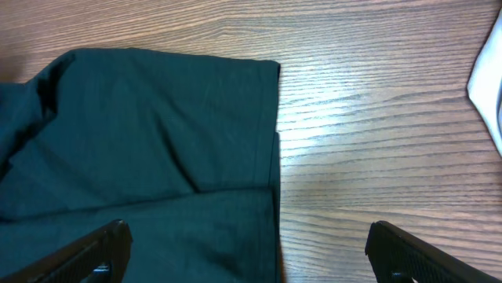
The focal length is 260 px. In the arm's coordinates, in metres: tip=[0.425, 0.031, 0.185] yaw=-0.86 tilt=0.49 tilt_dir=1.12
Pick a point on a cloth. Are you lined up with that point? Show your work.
Cloth: at (485, 82)
Going straight down, the gripper lands at: (285, 176)
Offset right in the image ≈ 0.183 m
Offset up in the image ≈ 0.095 m
Image right, in the arm's axes = (cos(yaw), sin(yaw)) = (cos(-0.86), sin(-0.86)) = (0.652, -0.758)
Image up, in the arm's axes = (-sin(yaw), cos(yaw)) = (0.758, 0.652)
Move = offset right × image right + offset up × image up = 0.183 × (0.652, -0.758) + 0.095 × (0.758, 0.652) = (0.191, -0.077) m
New position = tip + move = (0.425, 0.031) + (0.191, -0.077) = (0.616, -0.046) m
Length of the move = √(0.191² + (-0.077)²) = 0.206 m
Lined up (within 0.02 m)? 0.206 ≥ 0.02, so no
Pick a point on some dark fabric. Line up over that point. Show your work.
Dark fabric: at (140, 140)
Going straight down, the gripper lands at: (285, 176)
Offset right in the image ≈ -0.184 m
Offset up in the image ≈ 0.039 m
Image right, in the arm's axes = (cos(yaw), sin(yaw)) = (cos(-0.86), sin(-0.86)) = (0.652, -0.758)
Image up, in the arm's axes = (-sin(yaw), cos(yaw)) = (0.758, 0.652)
Move = offset right × image right + offset up × image up = -0.184 × (0.652, -0.758) + 0.039 × (0.758, 0.652) = (-0.090, 0.165) m
New position = tip + move = (0.425, 0.031) + (-0.090, 0.165) = (0.335, 0.196) m
Length of the move = √((-0.090)² + 0.165²) = 0.188 m
Lined up before the move (within 0.02 m)? 0.188 ≥ 0.02, so no
